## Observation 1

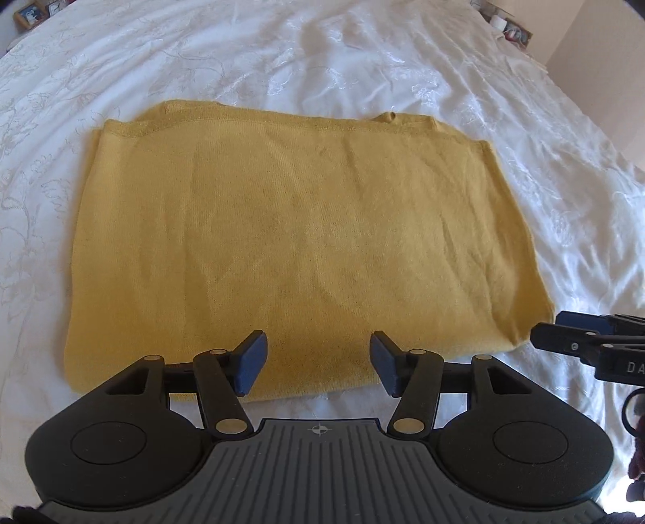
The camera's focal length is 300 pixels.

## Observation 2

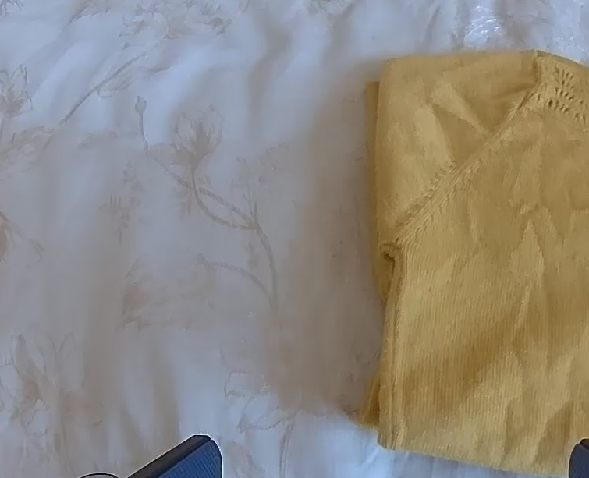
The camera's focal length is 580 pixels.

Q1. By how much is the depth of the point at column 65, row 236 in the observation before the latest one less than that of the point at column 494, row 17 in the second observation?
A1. 22 centimeters

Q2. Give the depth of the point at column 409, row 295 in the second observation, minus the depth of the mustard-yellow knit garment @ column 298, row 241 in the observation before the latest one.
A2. 5 centimeters

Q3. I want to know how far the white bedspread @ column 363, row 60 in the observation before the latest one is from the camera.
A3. about 35 centimeters

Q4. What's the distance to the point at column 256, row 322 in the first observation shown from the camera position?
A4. about 18 centimeters

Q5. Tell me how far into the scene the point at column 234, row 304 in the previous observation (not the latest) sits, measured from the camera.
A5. about 18 centimeters

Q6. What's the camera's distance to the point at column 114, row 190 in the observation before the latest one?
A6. about 20 centimeters

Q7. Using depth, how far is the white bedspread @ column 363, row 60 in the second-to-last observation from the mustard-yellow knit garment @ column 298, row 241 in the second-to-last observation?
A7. about 32 centimeters

